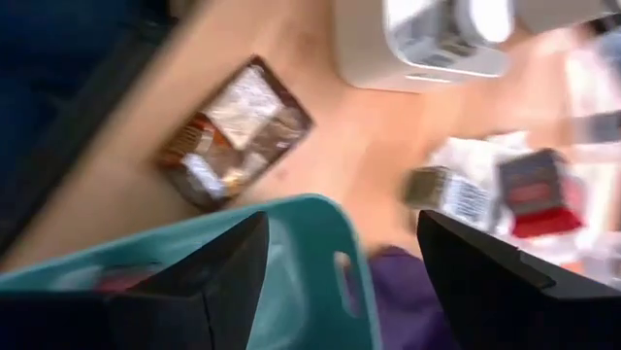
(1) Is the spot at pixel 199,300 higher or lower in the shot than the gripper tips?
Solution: The spot at pixel 199,300 is lower in the shot.
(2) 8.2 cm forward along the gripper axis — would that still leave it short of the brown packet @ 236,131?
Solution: yep
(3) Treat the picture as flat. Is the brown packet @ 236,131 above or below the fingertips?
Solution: In the picture, the brown packet @ 236,131 is above the fingertips.
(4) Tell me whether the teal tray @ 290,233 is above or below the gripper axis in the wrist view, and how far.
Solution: The teal tray @ 290,233 is 8.1 cm down.
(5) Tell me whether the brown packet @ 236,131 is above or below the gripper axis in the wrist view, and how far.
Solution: I'd say 0.3 cm up.
